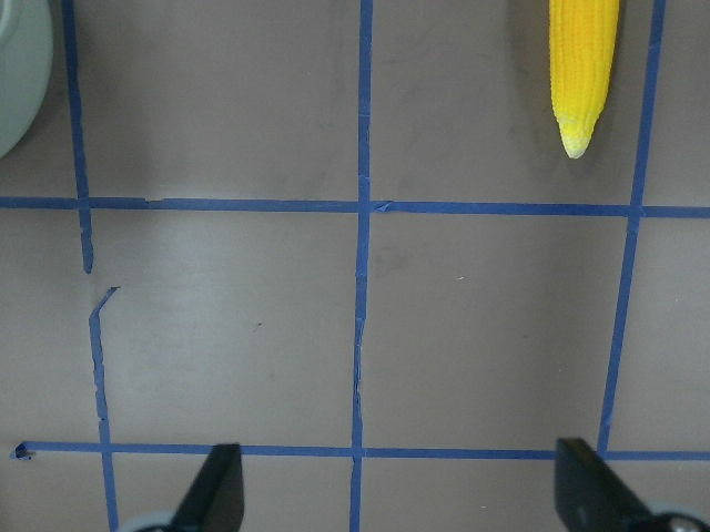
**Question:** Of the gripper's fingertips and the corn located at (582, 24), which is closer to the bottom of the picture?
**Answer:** the gripper's fingertips

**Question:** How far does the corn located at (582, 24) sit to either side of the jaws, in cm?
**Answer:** 15.1 cm to the right

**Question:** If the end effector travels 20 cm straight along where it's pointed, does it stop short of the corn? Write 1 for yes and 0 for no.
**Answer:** 1

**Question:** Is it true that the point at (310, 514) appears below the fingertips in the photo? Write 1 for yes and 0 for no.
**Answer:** 1

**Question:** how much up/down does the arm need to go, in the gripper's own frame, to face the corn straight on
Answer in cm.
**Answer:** 21.2 cm up

